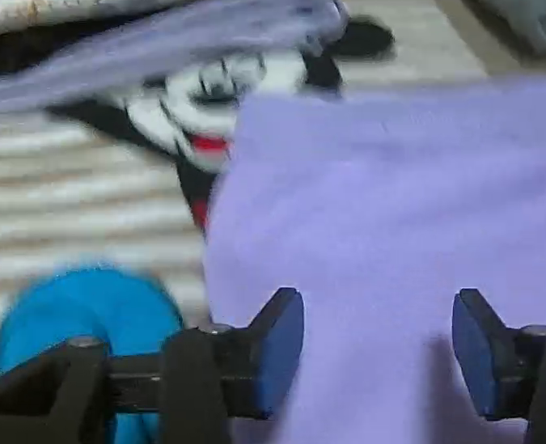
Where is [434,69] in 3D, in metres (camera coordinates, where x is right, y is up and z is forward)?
(0.090, 0.086, 0.322)

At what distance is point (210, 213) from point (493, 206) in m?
0.108

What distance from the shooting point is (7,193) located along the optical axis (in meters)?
0.257

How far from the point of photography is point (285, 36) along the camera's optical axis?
332 mm

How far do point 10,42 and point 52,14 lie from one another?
0.031 m

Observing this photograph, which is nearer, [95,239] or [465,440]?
[465,440]

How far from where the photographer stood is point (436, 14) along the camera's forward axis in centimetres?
37.6

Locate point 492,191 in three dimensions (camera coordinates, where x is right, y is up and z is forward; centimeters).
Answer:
(8.4, 1.1, 22.2)

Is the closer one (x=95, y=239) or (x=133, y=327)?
(x=133, y=327)

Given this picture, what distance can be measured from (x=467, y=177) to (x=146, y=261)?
0.419 feet

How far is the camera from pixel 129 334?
20.1 cm

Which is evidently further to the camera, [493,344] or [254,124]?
[254,124]

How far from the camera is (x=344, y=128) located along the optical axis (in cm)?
25.5

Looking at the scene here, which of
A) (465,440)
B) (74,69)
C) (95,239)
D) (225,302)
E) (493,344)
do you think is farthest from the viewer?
(74,69)

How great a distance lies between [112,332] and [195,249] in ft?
0.157

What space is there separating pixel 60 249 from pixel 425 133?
0.160 metres

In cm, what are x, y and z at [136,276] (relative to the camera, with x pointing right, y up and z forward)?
(-5.1, -2.1, 22.2)

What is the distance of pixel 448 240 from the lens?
211 mm

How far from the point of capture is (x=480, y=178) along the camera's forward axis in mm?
225

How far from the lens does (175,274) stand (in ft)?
0.726

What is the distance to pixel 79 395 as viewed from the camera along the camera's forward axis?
8.5 centimetres

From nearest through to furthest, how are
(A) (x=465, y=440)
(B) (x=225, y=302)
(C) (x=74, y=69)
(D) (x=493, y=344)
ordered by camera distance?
(D) (x=493, y=344) < (A) (x=465, y=440) < (B) (x=225, y=302) < (C) (x=74, y=69)
